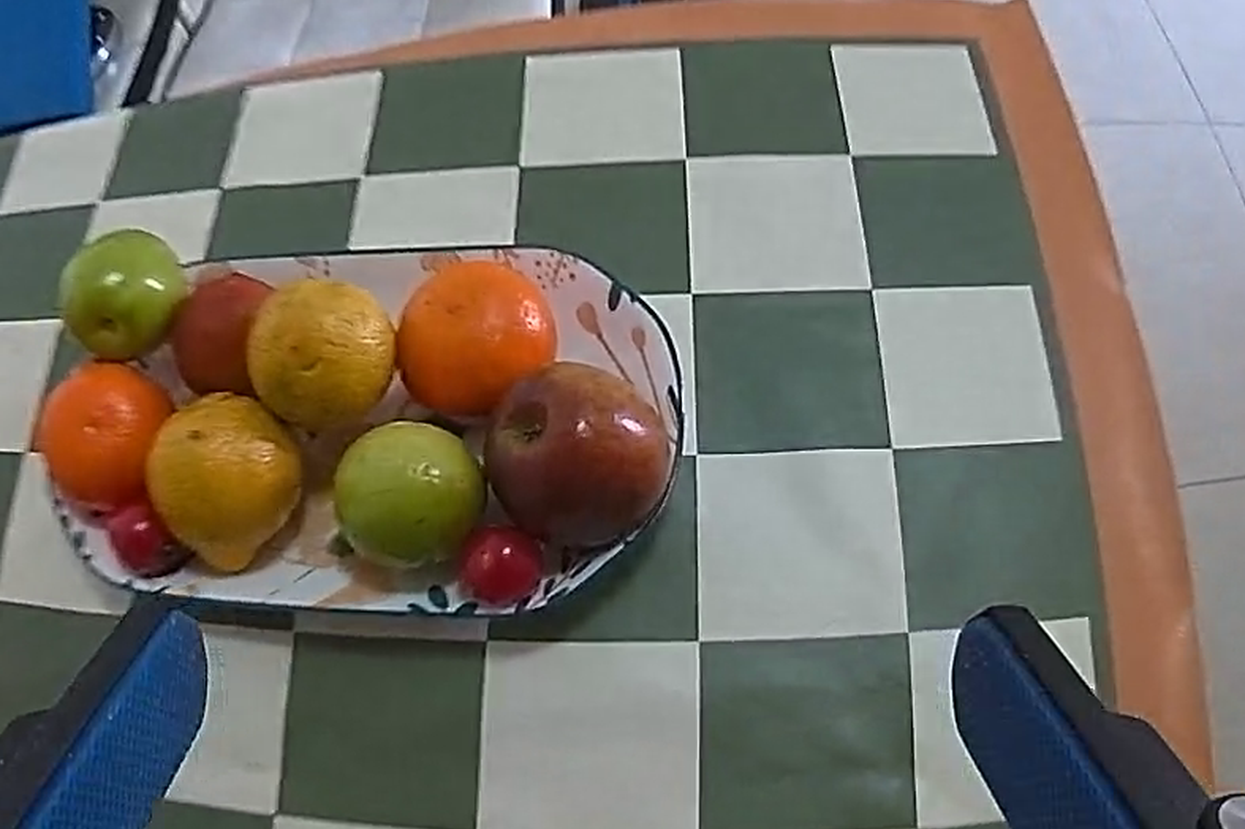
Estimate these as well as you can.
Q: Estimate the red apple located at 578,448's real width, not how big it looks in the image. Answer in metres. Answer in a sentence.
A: Edge to edge, the red apple located at 578,448 spans 0.065 m.
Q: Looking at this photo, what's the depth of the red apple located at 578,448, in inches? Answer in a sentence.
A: From the lens, the red apple located at 578,448 is about 12.7 in away.
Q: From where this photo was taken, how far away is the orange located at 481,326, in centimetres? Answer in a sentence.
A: The orange located at 481,326 is at a depth of 36.5 cm.
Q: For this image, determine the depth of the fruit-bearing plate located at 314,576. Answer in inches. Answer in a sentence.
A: The distance between the lens and the fruit-bearing plate located at 314,576 is 14.4 in.
